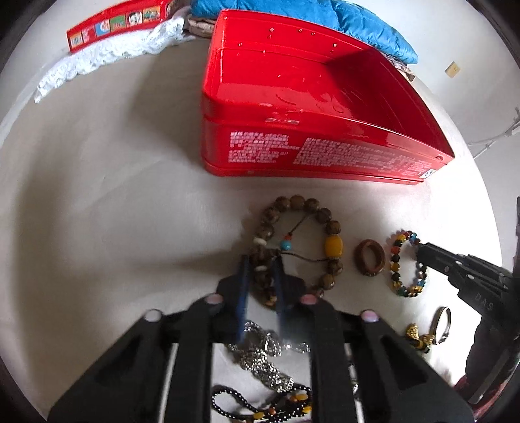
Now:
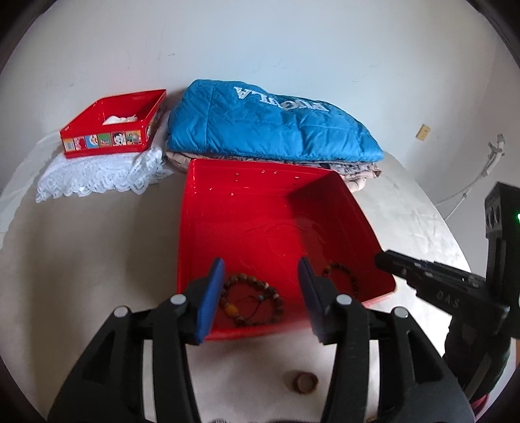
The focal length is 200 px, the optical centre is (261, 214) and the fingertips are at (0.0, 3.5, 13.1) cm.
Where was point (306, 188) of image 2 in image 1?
[346, 60]
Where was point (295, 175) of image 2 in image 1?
[334, 42]
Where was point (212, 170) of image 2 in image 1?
[244, 22]
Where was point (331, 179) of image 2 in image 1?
[372, 55]
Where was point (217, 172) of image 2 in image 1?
[249, 24]
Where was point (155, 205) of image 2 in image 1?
[175, 58]
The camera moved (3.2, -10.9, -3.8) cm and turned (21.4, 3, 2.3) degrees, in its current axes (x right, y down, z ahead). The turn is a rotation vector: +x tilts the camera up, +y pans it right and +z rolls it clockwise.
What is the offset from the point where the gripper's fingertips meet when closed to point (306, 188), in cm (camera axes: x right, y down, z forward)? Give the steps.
In image 1: (346, 60)
Lens distortion: too large to triangulate
Depth ≈ 36.0 cm
Right of the camera ≈ 8.4 cm
Down from the camera ≈ -4.7 cm
From the fingertips = (right, down, depth) - fingertips = (8.4, -4.7, 36.0) - (0.0, 3.5, 13.1) = (8.4, -8.2, 22.9) cm
If I closed now, would that point be between the fingertips? no
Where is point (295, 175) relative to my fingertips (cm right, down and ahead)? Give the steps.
In image 1: (334, 42)
Lens distortion: too large to triangulate
Depth ≈ 33.4 cm
Right of the camera ≈ 5.9 cm
Down from the camera ≈ -6.6 cm
From the fingertips = (right, down, depth) - fingertips = (5.9, -6.6, 33.4) - (0.0, 3.5, 13.1) = (5.9, -10.1, 20.3) cm
If I closed now, would that point be between the fingertips? no
